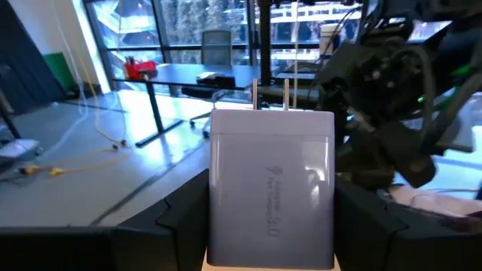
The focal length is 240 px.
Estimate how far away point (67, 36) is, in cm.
426.9
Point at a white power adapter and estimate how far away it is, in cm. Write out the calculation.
Position in the image: (272, 178)
Endpoints: (210, 187), (333, 190)
Size in the image = √((333 - 210)² + (190 - 187)²) = 123 px
True size ≈ 4.5 cm
Depth = focal length × true size / size in the image = 240 × 4.5 / 123 = 8.8 cm
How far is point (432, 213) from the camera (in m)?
0.519
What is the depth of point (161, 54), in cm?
411.3
